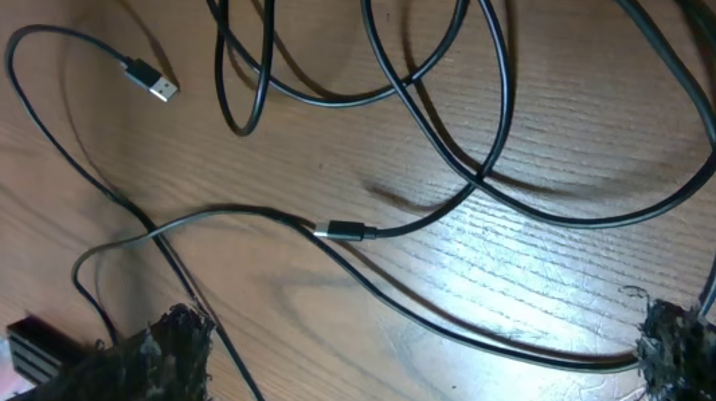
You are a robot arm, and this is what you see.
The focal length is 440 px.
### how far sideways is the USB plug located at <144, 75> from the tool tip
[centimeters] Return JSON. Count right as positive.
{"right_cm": -18}

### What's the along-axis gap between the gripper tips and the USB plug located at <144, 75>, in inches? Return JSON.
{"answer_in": 8}

